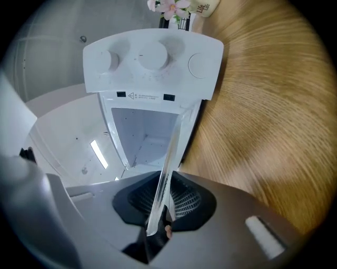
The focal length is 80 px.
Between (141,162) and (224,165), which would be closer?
(224,165)

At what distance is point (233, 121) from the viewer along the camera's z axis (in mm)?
80

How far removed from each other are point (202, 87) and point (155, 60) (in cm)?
7.3

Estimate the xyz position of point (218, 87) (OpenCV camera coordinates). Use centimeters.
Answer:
(8.7, -7.9, 11.3)

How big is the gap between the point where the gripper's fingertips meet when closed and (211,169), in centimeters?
7.7

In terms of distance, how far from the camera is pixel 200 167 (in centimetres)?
15.2

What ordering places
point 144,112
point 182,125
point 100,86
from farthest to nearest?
point 144,112, point 182,125, point 100,86

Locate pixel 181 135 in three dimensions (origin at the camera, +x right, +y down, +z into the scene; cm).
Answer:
(3.3, 0.6, 19.9)

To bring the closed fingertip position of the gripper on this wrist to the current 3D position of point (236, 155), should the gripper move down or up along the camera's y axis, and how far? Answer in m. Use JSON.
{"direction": "up", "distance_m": 0.028}

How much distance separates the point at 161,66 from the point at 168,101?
0.075 m

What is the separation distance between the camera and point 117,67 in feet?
0.286

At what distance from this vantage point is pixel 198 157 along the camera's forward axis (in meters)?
0.170

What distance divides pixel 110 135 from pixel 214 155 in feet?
0.910

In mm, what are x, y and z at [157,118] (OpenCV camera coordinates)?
(-65, -81, 458)

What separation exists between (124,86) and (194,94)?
0.111 m

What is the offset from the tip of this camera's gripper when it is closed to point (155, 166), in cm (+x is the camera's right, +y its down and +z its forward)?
(-5.4, 11.0, 25.9)

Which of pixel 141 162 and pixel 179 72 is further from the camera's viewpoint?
pixel 141 162

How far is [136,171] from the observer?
32.3cm

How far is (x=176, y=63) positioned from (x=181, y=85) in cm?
3.1

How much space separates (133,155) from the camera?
0.346 m

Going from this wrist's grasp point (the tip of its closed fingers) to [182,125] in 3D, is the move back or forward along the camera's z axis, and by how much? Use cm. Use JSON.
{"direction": "forward", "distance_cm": 7.6}

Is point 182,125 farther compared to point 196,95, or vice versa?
point 182,125

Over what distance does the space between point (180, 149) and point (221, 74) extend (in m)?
0.201

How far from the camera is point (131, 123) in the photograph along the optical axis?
329 mm

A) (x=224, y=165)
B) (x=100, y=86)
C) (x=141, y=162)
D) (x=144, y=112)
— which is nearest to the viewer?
(x=224, y=165)

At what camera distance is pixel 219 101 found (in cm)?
11.1

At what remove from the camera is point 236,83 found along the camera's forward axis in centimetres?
7.3
